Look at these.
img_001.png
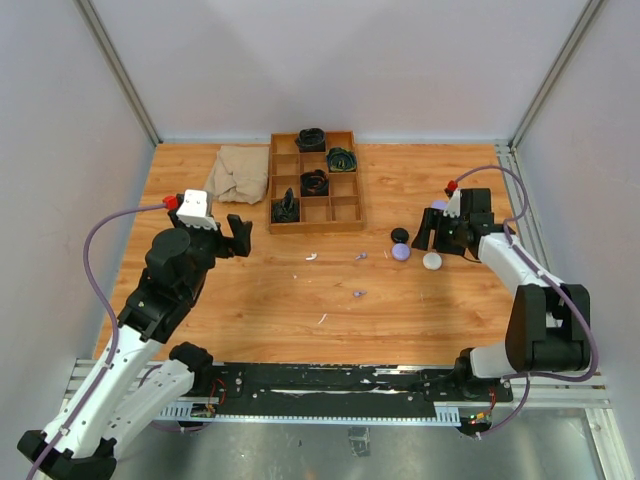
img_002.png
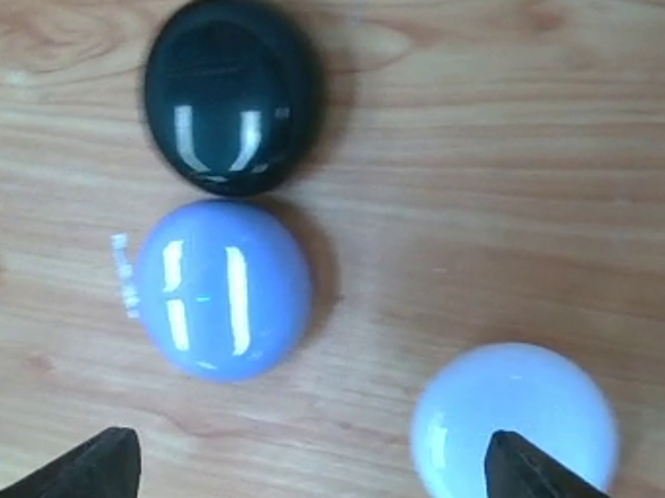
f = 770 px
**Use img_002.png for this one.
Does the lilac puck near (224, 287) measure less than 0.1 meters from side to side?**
Yes

